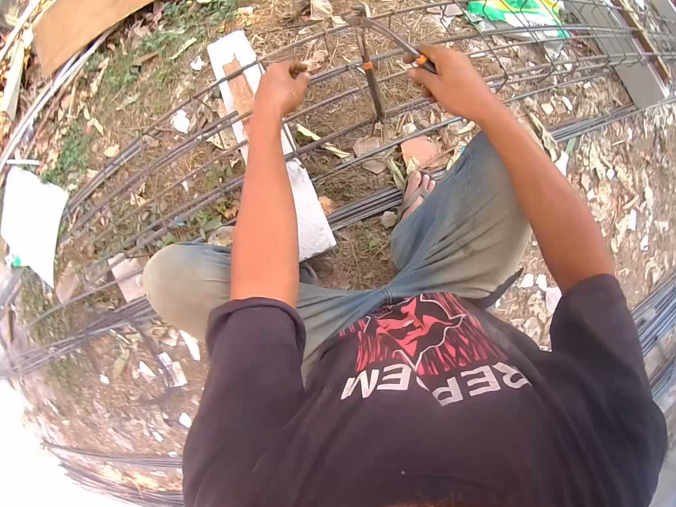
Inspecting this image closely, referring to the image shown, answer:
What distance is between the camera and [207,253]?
371 millimetres

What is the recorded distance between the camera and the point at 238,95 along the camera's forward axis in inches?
19.41

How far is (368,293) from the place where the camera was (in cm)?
48.6

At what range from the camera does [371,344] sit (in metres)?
0.308

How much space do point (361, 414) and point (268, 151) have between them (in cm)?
32.1

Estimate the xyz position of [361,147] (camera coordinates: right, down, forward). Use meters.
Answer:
(0.065, -0.282, 0.749)

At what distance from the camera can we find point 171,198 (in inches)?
30.10

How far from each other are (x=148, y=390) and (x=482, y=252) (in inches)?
45.41

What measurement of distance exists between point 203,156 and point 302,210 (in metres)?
0.429

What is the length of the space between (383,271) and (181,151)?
1.870ft

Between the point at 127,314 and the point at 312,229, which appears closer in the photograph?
the point at 312,229

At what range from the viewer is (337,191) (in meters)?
0.757

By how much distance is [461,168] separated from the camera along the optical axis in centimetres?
39.7

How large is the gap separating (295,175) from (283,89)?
211 mm

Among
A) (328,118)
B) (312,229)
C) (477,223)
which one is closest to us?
(477,223)

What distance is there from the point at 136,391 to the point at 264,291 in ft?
3.261

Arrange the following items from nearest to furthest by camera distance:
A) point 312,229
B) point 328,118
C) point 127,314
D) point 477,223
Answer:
point 477,223 < point 312,229 < point 328,118 < point 127,314

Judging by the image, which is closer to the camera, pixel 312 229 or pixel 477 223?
pixel 477 223

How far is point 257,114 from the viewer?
1.188ft

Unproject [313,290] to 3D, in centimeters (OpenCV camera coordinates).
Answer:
(-3.9, 6.0, 46.7)

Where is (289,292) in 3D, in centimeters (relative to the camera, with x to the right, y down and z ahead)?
(-5.9, 4.8, 35.4)

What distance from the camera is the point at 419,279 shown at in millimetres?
445
